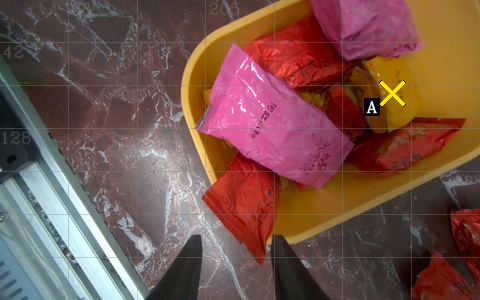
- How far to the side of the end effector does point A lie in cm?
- Right: 12.6 centimeters.
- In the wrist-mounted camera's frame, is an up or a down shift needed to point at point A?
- Up.
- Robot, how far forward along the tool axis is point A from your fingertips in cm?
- 7.8 centimeters.
